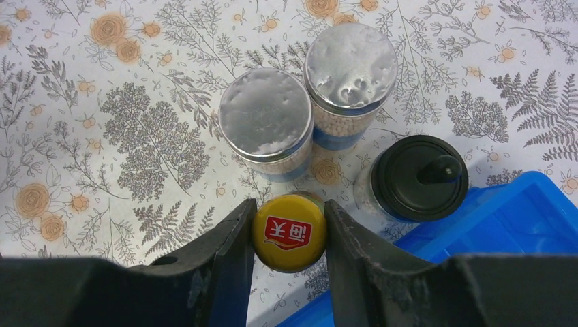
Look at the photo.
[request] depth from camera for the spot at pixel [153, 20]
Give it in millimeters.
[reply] 360 mm.
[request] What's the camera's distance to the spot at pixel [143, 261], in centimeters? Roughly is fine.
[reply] The camera is 31 cm from the spot at pixel [143, 261].
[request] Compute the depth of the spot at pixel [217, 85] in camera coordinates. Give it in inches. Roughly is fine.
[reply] 13 in.
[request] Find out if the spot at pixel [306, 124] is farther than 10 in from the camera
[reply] no
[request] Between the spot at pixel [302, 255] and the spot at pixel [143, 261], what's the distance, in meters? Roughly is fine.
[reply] My estimate is 0.26 m.
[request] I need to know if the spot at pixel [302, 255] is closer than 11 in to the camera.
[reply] yes
